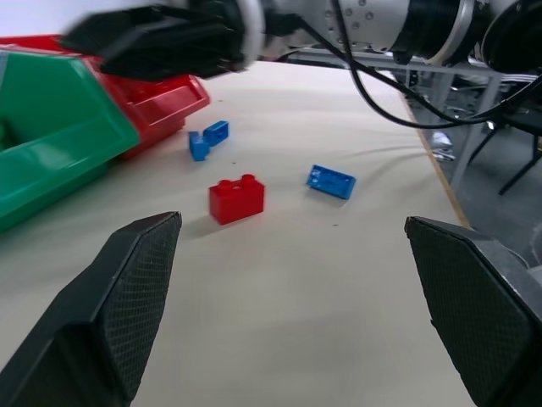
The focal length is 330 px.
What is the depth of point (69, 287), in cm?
6.2
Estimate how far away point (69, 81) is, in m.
0.22
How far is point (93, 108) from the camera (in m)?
0.23
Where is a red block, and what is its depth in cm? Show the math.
Pixel: (238, 197)
Endpoints: (209, 206), (265, 190)
Apparent size = sqrt((265 - 209)^2 + (206 - 190)^2) = 58 px
True size: about 3.6 cm
Depth = focal length * true size / apparent size = 330 * 3.6 / 58 = 20.5 cm
